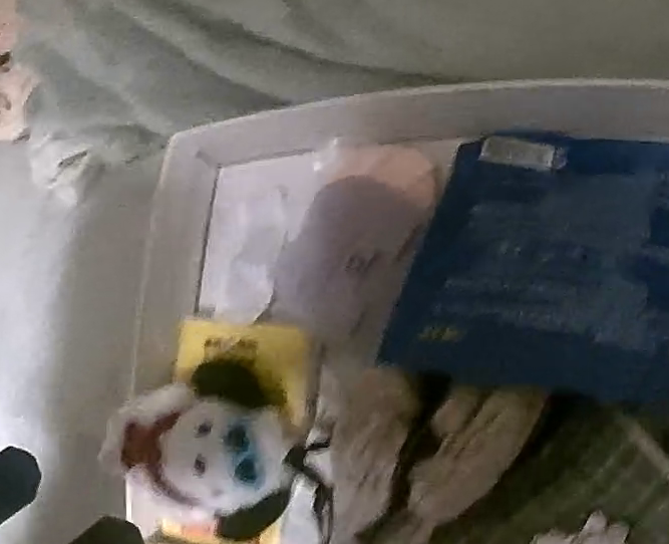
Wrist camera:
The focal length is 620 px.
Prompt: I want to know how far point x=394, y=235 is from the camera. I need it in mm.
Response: 229 millimetres.

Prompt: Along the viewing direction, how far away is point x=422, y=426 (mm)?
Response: 170 millimetres.

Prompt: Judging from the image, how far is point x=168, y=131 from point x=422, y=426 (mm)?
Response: 239 millimetres.

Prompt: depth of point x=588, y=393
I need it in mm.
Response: 149 millimetres.

